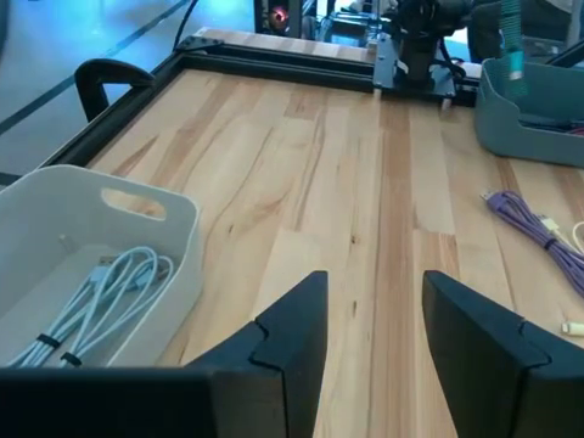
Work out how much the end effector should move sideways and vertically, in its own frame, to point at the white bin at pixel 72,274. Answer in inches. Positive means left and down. [+9.3, +3.8]
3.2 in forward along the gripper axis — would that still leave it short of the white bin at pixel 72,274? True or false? True.
